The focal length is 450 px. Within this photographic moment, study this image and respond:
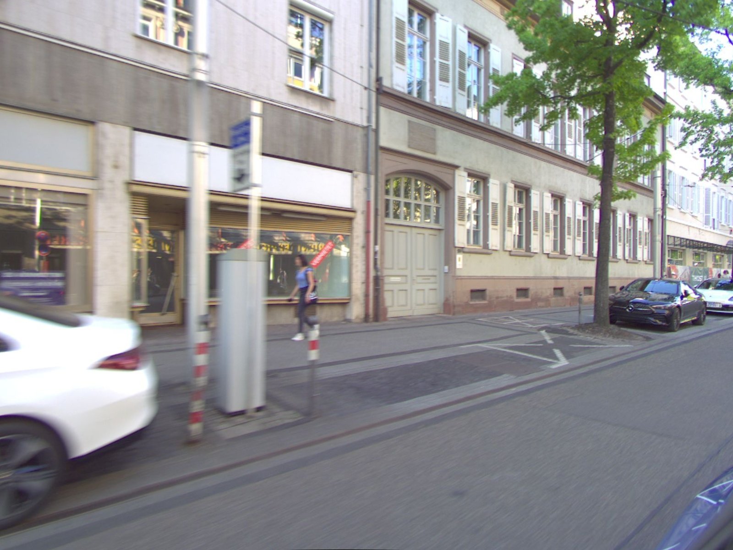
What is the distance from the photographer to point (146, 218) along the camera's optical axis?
9.99m

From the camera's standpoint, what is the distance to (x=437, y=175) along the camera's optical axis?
14.0 m

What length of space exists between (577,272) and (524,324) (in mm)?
9387

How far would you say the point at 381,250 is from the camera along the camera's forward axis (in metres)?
12.3

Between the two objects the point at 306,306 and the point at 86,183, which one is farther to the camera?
the point at 306,306

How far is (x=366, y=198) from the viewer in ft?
39.0

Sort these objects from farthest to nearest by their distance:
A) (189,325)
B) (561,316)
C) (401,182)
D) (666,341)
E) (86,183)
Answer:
(401,182), (561,316), (666,341), (86,183), (189,325)

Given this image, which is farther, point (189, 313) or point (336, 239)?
point (336, 239)

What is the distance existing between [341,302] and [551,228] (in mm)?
10904

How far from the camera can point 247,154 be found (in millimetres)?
4842

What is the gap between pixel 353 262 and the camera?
1166cm

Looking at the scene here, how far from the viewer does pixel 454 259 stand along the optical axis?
14.6 metres

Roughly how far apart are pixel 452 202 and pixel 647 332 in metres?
6.25

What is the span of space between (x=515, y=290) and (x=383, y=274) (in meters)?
6.65

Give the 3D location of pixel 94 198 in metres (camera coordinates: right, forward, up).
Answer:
(-4.73, 7.68, 1.27)

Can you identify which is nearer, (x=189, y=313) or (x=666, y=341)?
(x=189, y=313)

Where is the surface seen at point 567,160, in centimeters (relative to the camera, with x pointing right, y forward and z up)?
(852, 1969, 467)

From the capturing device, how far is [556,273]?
751 inches

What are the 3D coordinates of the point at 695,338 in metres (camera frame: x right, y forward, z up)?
(7.75, 11.11, -1.45)

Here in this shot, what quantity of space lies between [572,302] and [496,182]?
23.1ft

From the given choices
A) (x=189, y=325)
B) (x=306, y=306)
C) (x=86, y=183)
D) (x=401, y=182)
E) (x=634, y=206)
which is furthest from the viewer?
(x=634, y=206)

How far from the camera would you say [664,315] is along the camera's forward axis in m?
12.8

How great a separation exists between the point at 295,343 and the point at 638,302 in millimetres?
10008
